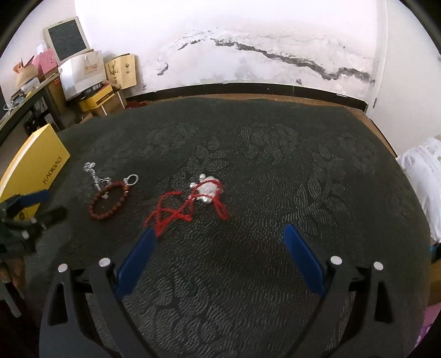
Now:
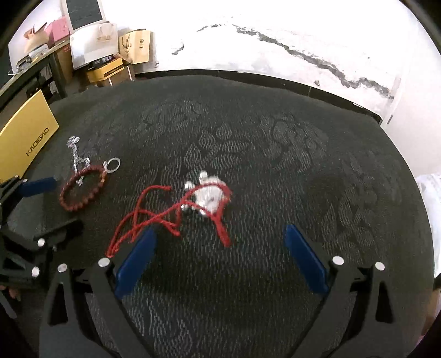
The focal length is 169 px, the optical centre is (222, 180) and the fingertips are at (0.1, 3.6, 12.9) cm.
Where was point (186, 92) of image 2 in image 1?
[179, 116]
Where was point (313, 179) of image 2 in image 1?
[285, 168]
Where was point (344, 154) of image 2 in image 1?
[313, 145]
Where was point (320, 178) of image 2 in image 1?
[291, 166]
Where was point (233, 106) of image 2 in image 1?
[219, 123]
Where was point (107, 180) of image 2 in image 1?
[130, 191]
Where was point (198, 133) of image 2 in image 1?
[194, 148]
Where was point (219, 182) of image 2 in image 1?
[214, 179]
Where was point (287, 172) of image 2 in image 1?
[264, 166]
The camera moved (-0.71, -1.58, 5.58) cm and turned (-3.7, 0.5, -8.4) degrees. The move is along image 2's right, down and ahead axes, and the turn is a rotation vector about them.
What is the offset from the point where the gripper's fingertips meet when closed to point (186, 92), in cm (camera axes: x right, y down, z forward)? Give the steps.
Same point in image 1: (179, 116)
Lens distortion: too large to triangulate
Depth by eye ~ 24.3 cm
Right of the camera ~ -5.8 cm
Down from the camera ~ -14.3 cm
Offset = (right, down, depth) - fingertips = (-5.8, -14.3, 24.3) - (0.1, 3.6, 12.9) = (-5.9, -17.9, 11.4) cm
Would the fingertips close on that exact spot? no
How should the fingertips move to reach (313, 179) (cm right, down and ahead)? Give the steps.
Same point in image 1: (285, 168)
Lens distortion: too large to triangulate
Depth by eye ~ 14.2 cm
Right of the camera ~ 8.6 cm
Down from the camera ~ -0.1 cm
Offset = (right, down, depth) - fingertips = (8.6, -0.1, 14.2) - (0.1, 3.6, 12.9) = (8.5, -3.7, 1.3) cm
Would the fingertips close on that exact spot? no
